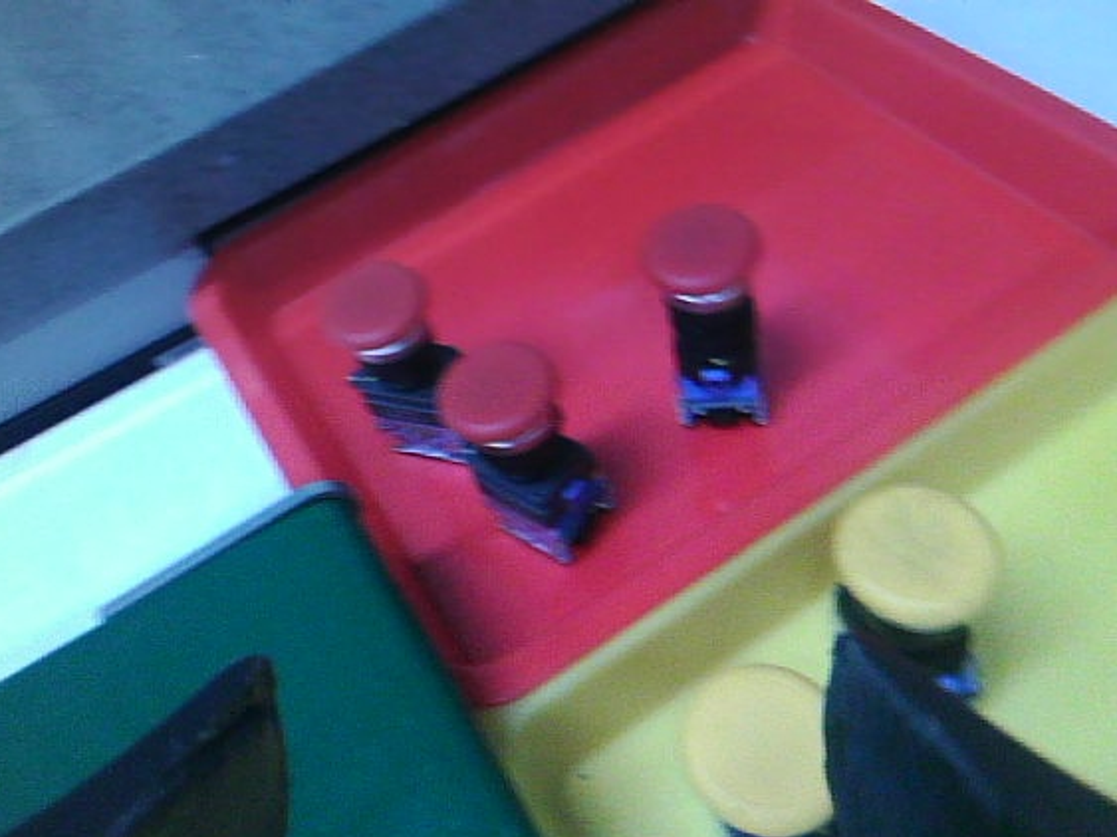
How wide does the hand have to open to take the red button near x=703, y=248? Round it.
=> It's about 3 centimeters across.
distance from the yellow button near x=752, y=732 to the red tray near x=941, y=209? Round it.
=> About 27 centimeters, straight-line.
